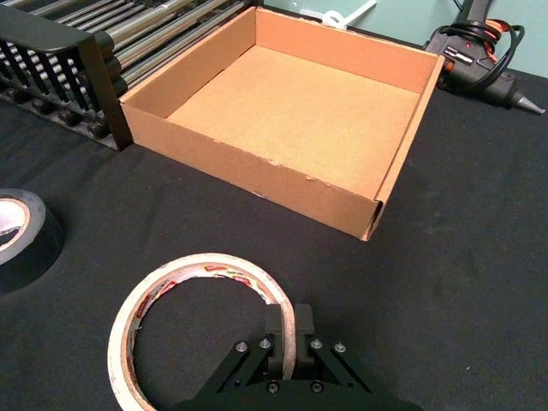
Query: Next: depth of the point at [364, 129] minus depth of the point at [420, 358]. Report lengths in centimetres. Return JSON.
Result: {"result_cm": 11.6}
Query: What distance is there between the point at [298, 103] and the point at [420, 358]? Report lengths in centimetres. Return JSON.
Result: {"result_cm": 22.9}
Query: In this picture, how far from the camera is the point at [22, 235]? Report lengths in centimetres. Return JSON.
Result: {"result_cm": 18.6}
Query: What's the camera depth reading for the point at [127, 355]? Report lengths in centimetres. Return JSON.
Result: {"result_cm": 16.5}
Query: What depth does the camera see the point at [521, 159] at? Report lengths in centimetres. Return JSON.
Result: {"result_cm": 27.3}
